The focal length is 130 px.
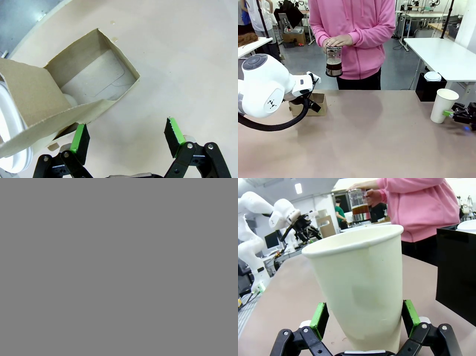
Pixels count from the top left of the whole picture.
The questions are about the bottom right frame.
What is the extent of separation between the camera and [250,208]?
1.931 ft

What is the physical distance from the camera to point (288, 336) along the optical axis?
0.267 feet

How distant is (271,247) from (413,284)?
134.69 inches

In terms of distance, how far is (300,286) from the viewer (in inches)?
17.81

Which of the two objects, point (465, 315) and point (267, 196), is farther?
point (267, 196)

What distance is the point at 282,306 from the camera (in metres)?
0.351

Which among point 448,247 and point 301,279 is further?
point 301,279

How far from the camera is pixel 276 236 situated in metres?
2.696

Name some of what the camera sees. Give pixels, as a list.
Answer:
- cup [361, 289]

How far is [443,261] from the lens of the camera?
0.198 metres

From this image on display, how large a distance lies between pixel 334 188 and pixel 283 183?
3.208 metres

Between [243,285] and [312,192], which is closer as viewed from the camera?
[243,285]

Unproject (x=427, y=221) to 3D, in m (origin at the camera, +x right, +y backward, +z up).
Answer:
(0.260, -0.431, 0.178)

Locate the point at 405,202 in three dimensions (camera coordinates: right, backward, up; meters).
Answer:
(0.195, -0.478, 0.274)

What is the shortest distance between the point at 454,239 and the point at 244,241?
1.065m

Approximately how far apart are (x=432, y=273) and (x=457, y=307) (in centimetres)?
16.2

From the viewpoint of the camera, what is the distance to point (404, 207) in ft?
1.597

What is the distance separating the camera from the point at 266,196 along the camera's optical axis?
3.156 meters
